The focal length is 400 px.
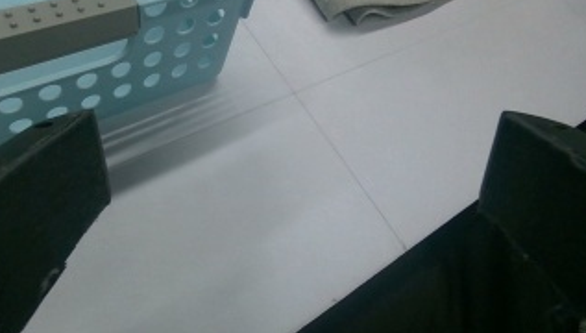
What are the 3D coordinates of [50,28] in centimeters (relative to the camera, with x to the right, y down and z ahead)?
(-7.2, -4.1, 11.3)

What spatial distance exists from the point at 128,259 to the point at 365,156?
0.451 feet

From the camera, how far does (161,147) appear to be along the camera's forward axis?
7.72 inches

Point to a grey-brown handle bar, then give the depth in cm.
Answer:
(2, 32), 10.7 cm

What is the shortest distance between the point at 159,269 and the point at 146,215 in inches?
1.00

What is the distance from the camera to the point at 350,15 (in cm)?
27.8

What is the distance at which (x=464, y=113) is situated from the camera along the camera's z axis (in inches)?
10.84

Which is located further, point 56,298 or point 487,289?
point 487,289

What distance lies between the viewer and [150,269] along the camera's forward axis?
0.170 meters

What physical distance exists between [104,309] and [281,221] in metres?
0.088

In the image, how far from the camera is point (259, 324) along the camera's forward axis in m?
0.175

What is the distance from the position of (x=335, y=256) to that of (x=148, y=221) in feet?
0.299

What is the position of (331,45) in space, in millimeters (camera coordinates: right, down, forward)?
(25, -80, 265)

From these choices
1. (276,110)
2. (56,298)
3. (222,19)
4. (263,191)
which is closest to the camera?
(56,298)

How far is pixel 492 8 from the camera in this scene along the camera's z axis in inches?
13.42

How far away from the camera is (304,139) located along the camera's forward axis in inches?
8.88

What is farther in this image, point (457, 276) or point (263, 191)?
point (457, 276)

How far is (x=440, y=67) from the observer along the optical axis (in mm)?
288
